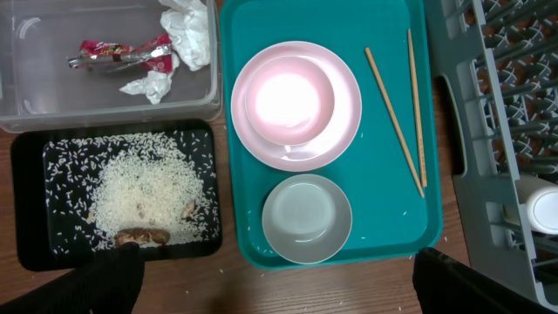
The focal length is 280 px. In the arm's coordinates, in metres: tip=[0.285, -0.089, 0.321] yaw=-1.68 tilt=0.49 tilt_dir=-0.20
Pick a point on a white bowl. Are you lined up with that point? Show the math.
White bowl: at (307, 216)
Going straight down, the gripper lands at: (267, 186)
Error right in the image ≈ 0.060 m
Error up in the image ≈ -0.044 m
Image right, in the arm's axes = (cos(yaw), sin(yaw)) = (cos(-1.68), sin(-1.68)) = (-0.109, -0.994)
Image up, in the arm's axes = (-sin(yaw), cos(yaw)) = (0.994, -0.109)
Move = error right × image right + error up × image up = 0.060 × (-0.109, -0.994) + (-0.044) × (0.994, -0.109) = (-0.050, -0.055) m
Target = tip + move = (0.285, -0.089) + (-0.050, -0.055) = (0.235, -0.144) m
Distance to move = √((-0.050)² + (-0.055)²) = 0.074 m
Lined up (within 0.02 m)? 0.074 ≥ 0.02, so no
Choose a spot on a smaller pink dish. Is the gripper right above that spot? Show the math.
Smaller pink dish: at (289, 99)
Going straight down, the gripper lands at: (267, 186)
Error right in the image ≈ 0.028 m
Error up in the image ≈ 0.122 m
Image right, in the arm's axes = (cos(yaw), sin(yaw)) = (cos(-1.68), sin(-1.68)) = (-0.109, -0.994)
Image up, in the arm's axes = (-sin(yaw), cos(yaw)) = (0.994, -0.109)
Move = error right × image right + error up × image up = 0.028 × (-0.109, -0.994) + 0.122 × (0.994, -0.109) = (0.118, -0.041) m
Target = tip + move = (0.285, -0.089) + (0.118, -0.041) = (0.403, -0.130) m
Distance to move = √(0.118² + (-0.041)²) = 0.125 m
Lined up (within 0.02 m)? 0.125 ≥ 0.02, so no
